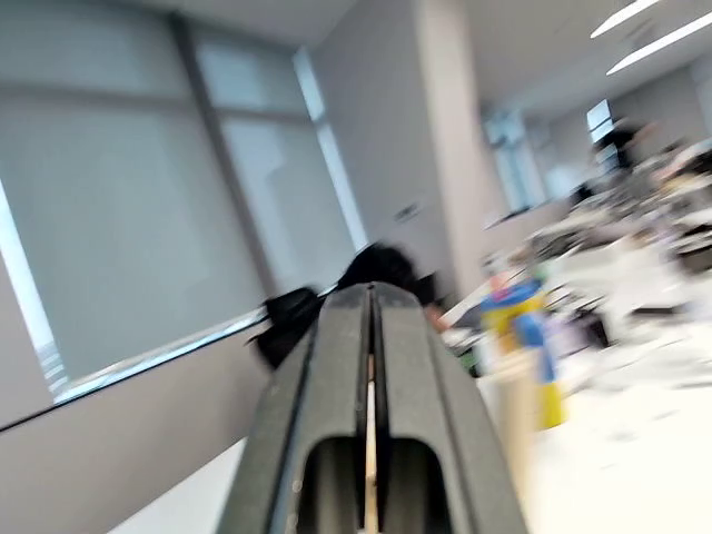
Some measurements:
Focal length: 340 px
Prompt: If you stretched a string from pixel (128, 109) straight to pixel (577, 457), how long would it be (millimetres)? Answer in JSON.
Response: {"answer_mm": 2287}

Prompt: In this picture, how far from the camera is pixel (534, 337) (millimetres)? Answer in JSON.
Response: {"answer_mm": 448}

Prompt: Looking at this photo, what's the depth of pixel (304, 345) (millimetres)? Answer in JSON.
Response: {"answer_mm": 71}

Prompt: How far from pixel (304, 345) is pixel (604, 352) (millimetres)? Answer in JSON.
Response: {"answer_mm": 755}

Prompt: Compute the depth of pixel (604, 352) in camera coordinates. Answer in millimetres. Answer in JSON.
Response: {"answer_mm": 644}

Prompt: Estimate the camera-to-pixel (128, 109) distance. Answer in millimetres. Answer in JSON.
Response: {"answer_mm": 1755}

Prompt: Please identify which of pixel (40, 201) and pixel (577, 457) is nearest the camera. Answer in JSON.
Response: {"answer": "pixel (577, 457)"}

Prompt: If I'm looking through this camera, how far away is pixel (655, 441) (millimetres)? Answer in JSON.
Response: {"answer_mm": 396}

